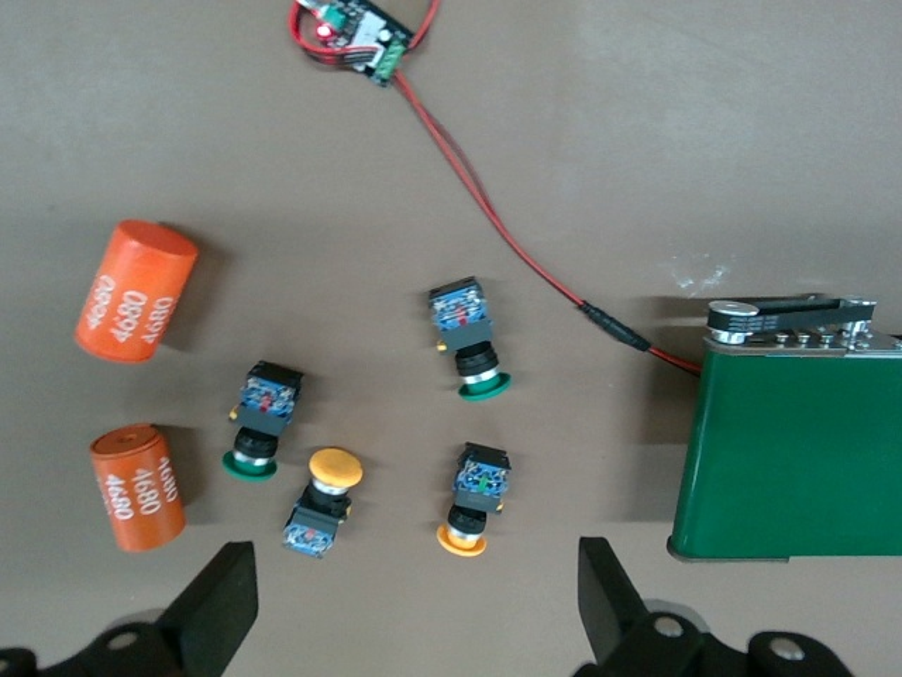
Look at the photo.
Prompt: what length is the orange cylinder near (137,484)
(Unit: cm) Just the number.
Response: 8.9

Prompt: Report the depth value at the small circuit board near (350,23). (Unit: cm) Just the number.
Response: 31.1

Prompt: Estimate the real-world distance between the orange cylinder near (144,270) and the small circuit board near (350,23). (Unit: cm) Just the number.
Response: 18.8

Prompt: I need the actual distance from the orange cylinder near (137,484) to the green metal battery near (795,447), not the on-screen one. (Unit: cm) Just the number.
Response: 43.9

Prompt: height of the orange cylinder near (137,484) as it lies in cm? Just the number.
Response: 4.3

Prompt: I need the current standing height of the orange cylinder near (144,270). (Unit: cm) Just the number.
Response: 4.5

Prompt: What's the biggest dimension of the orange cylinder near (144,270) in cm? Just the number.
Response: 8.9

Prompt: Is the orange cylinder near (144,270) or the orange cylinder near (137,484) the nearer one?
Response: orange cylinder near (144,270)

